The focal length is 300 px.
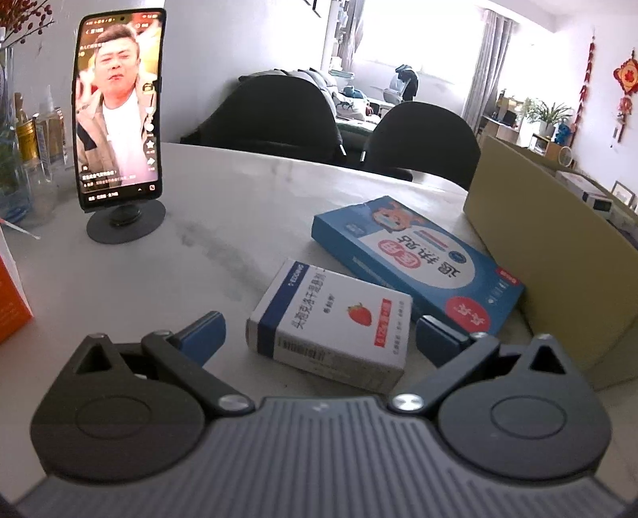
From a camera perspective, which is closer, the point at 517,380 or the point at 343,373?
the point at 517,380

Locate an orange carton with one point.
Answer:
(11, 295)

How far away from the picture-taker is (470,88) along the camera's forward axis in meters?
3.65

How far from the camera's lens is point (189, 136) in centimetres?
82.0

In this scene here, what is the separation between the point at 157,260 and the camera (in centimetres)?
21.5

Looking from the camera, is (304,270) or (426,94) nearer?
(304,270)

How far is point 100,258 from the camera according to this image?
0.20 metres

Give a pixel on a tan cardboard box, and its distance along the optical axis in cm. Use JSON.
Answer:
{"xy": [551, 255], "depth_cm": 19.0}

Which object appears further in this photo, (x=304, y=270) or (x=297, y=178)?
(x=297, y=178)

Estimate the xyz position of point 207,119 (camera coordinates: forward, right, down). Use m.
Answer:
(0.878, -0.379, -0.469)

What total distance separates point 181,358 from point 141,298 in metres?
0.13

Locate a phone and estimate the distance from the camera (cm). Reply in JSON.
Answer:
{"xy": [119, 111], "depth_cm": 17.1}

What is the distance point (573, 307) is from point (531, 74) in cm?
471.5

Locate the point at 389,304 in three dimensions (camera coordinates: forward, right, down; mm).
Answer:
(173, 42, 27)

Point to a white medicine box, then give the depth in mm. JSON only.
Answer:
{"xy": [331, 323], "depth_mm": 157}

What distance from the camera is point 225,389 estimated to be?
0.07 metres

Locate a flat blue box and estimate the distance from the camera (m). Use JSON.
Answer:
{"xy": [415, 263], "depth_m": 0.223}

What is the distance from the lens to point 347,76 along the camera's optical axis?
336.5 cm

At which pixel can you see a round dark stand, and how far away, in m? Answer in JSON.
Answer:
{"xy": [127, 223], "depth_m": 0.243}

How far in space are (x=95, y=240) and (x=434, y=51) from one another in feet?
16.15

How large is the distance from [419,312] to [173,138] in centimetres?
89.4

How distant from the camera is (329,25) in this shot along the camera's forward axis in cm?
285.9

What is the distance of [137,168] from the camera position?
0.20 m
